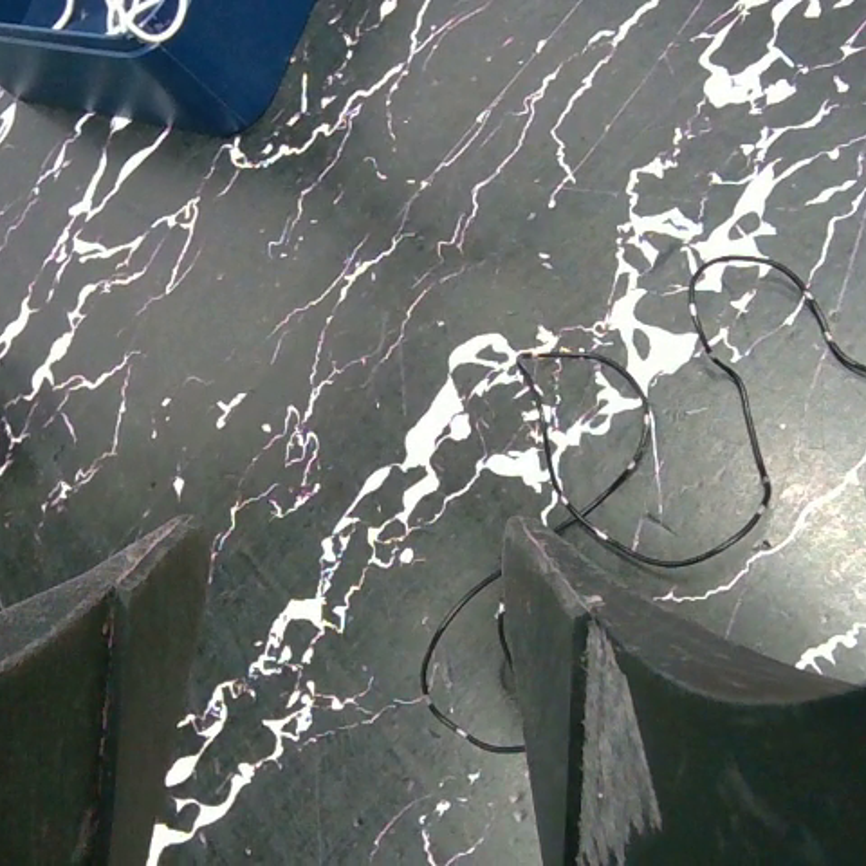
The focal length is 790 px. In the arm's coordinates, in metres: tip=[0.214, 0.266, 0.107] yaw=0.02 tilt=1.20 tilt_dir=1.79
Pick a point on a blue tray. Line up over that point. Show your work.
Blue tray: at (195, 82)
Going straight down, the gripper lands at: (509, 578)
Offset right in the picture ≈ -0.097 m
Offset up in the picture ≈ 0.183 m
Picture right, in the arm's axes = (cos(yaw), sin(yaw)) = (cos(0.02), sin(0.02)) = (1.000, 0.020)
Picture up, in the arm's axes = (-sin(yaw), cos(yaw)) = (-0.020, 1.000)
Move = offset right × picture right + offset up × picture up = -0.097 × (1.000, 0.020) + 0.183 × (-0.020, 1.000) = (-0.101, 0.181) m
Goal = tip + move = (0.214, 0.266) + (-0.101, 0.181) = (0.113, 0.447) m
Distance to move = √((-0.101)² + 0.181²) = 0.207 m
Already lined up (within 0.02 m)? 0.207 ≥ 0.02, so no
